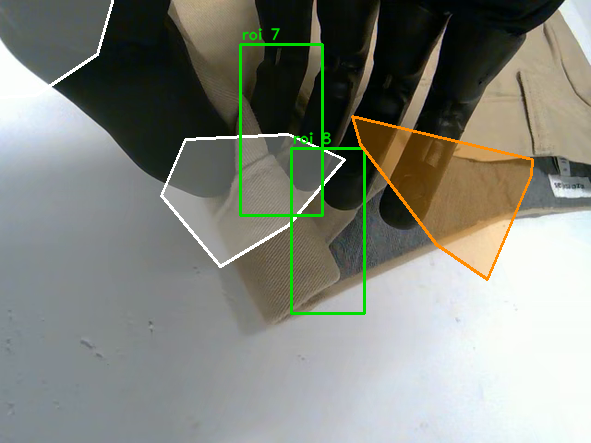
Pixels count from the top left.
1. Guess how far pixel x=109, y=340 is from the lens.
0.107 m.
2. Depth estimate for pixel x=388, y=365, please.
0.144 m.
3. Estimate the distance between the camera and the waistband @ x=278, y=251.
0.111 m.
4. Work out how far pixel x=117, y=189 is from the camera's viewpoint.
0.117 m.
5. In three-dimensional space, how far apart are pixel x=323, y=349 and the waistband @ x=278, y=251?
0.047 m.
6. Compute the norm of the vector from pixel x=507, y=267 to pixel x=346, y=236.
0.109 m.
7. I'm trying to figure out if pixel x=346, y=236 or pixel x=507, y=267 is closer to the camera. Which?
Pixel x=346, y=236.
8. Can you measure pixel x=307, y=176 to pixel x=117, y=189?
0.064 m.
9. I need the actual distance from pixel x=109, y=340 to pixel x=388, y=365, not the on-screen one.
0.102 m.
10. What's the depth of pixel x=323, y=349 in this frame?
0.133 m.
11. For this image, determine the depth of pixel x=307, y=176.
0.134 m.
